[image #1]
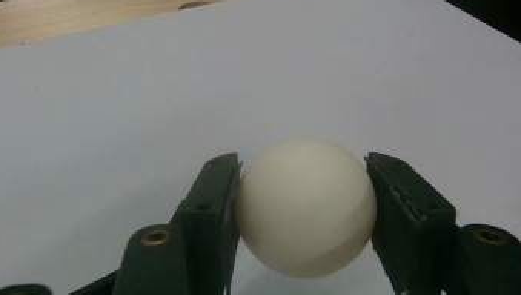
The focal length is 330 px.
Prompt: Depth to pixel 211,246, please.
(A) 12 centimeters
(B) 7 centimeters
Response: B

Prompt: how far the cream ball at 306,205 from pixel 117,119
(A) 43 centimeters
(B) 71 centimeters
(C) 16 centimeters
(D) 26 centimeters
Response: C

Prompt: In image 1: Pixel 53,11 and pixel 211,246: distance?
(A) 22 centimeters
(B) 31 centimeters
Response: B

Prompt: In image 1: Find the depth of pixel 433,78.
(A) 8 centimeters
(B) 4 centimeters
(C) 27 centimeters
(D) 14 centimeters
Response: C

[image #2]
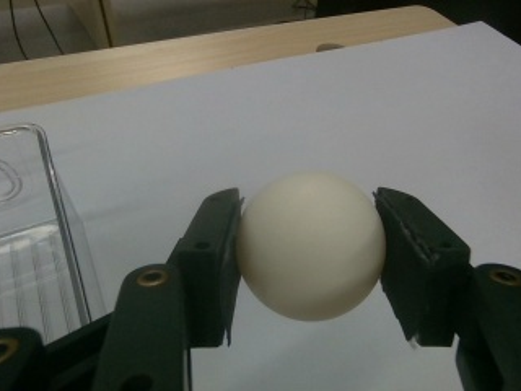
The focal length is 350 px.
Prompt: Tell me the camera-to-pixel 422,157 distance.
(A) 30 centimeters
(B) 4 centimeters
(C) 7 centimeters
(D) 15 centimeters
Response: A

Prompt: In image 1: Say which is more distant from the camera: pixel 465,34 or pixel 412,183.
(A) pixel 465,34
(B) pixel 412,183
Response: A

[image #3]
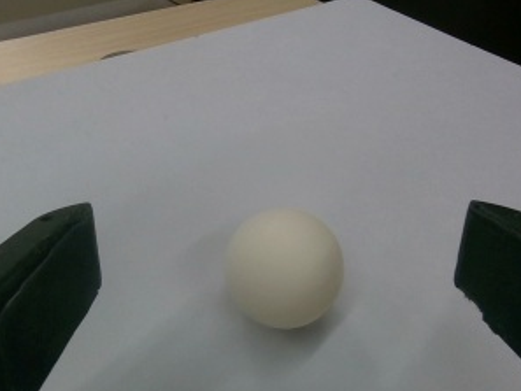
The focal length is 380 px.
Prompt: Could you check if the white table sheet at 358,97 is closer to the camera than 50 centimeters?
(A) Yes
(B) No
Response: A

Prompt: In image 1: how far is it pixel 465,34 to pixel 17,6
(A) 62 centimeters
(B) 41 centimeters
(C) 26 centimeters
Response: B

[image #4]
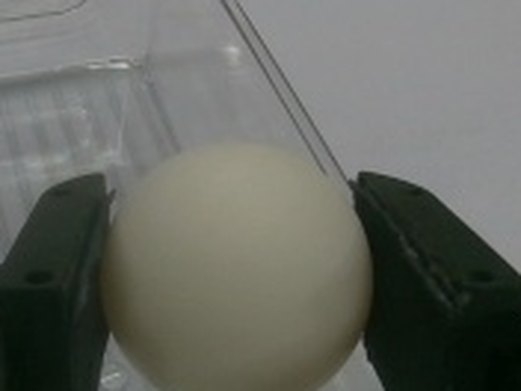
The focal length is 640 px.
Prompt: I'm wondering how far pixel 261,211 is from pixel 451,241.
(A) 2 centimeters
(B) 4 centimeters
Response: A

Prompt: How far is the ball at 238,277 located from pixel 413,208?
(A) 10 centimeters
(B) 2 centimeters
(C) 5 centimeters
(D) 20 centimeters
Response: B

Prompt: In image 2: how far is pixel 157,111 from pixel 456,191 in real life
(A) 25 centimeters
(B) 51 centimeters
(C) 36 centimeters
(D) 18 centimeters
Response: A

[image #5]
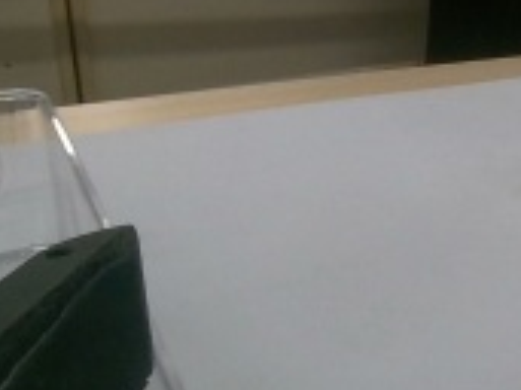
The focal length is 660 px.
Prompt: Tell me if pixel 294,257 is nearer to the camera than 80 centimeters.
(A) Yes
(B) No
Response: A

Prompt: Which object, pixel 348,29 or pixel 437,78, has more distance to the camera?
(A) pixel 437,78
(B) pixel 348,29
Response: B

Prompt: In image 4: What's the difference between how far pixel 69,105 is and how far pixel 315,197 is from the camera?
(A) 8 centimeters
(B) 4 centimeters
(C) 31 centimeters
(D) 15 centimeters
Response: D

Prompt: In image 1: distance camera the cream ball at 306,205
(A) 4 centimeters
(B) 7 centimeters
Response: B

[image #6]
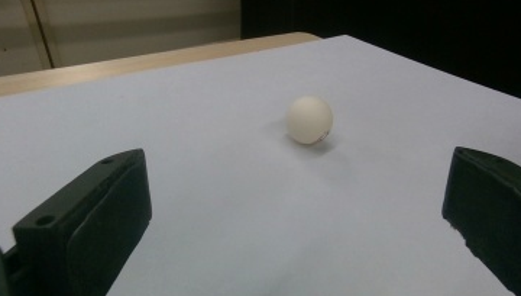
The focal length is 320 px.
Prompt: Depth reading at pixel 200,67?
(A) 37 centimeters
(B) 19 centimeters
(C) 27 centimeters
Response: A

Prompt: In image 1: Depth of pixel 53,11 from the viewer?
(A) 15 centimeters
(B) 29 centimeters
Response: B

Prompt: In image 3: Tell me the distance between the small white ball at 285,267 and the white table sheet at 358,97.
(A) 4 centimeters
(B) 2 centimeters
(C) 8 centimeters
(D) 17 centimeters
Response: D

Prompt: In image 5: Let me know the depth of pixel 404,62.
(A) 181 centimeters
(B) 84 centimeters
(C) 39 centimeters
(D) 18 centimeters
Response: A

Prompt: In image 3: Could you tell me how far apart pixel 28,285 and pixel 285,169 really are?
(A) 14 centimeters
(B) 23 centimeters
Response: A

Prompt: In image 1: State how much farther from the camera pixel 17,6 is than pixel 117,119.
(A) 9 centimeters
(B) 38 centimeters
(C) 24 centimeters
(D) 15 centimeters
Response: A

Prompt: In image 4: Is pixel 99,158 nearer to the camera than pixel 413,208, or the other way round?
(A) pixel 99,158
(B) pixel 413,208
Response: B

